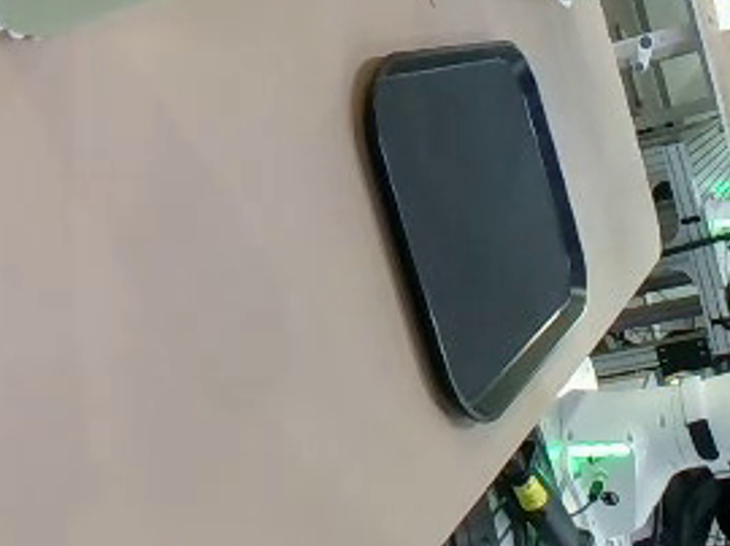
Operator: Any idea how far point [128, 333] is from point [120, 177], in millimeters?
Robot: Approximately 69 millimeters.
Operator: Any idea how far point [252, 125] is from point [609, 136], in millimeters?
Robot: Approximately 705 millimeters.
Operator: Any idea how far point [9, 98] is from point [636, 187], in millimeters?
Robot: Approximately 958 millimeters.
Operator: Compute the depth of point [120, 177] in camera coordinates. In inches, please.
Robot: Close to 16.8 inches.
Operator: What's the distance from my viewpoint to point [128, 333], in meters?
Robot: That's 0.413 meters.
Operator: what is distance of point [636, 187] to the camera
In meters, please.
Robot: 1.200 meters or so.
